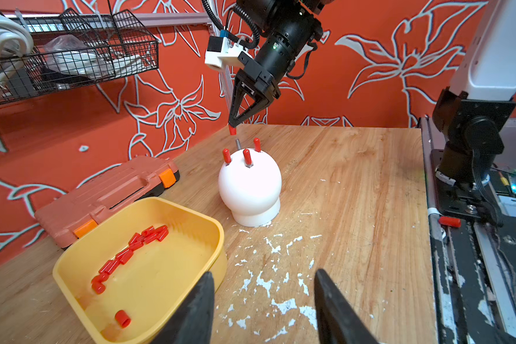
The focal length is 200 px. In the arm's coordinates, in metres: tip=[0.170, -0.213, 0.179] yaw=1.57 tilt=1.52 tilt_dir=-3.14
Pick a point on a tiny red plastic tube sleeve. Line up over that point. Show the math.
Tiny red plastic tube sleeve: at (123, 319)
Spot straight below the gripper: below the picture
Error right in the picture ≈ -0.221 m
Error up in the picture ≈ 0.077 m
Picture right, in the arm's axes = (cos(yaw), sin(yaw)) = (cos(1.57), sin(1.57)) = (0.001, 1.000)
Picture up, in the arm's axes = (-sin(yaw), cos(yaw)) = (-1.000, 0.001)
Move = error right · picture right + error up · picture up = -0.221 · (0.001, 1.000) + 0.077 · (-1.000, 0.001) = (-0.077, -0.221) m
Target = tip + move = (0.170, -0.213) + (-0.077, -0.221) = (0.093, -0.434) m
Distance to move = √((-0.077)² + (-0.221)²) = 0.234 m
Lined up before the move (within 0.02 m)? 0.234 ≥ 0.02, so no
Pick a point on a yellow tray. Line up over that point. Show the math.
Yellow tray: at (150, 285)
Spot straight below the gripper: below the picture
Error right in the picture ≈ -0.207 m
Error up in the picture ≈ 0.121 m
Picture right, in the arm's axes = (cos(yaw), sin(yaw)) = (cos(1.57), sin(1.57)) = (0.001, 1.000)
Picture up, in the arm's axes = (-sin(yaw), cos(yaw)) = (-1.000, 0.001)
Move = error right · picture right + error up · picture up = -0.207 · (0.001, 1.000) + 0.121 · (-1.000, 0.001) = (-0.121, -0.207) m
Target = tip + move = (0.170, -0.213) + (-0.121, -0.207) = (0.049, -0.420) m
Distance to move = √((-0.121)² + (-0.207)²) = 0.240 m
Lined up before the move (within 0.02 m)? 0.240 ≥ 0.02, so no
